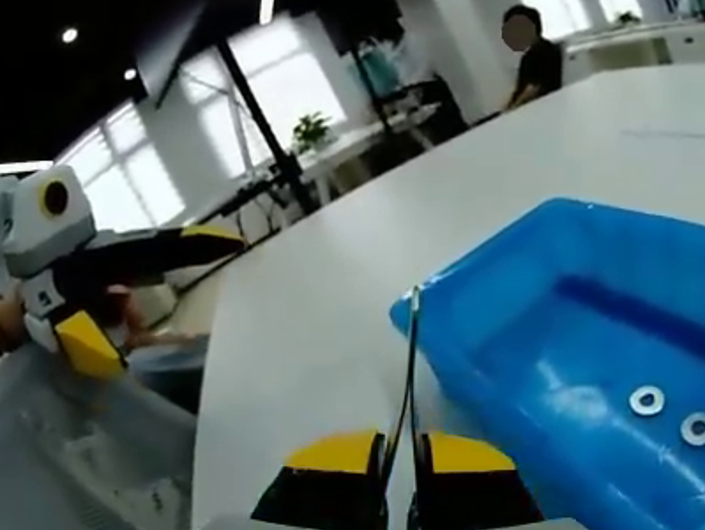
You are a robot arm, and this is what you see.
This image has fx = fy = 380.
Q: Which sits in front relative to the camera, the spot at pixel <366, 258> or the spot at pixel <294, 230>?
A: the spot at pixel <366, 258>
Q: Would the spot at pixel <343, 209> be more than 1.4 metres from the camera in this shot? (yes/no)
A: no
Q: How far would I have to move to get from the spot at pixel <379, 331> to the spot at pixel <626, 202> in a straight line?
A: 0.227 metres
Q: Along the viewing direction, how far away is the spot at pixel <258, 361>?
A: 0.316 metres
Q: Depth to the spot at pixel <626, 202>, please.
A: 0.240 metres
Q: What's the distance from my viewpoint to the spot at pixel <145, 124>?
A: 3.695 metres
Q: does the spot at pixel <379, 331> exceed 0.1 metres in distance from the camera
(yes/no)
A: yes
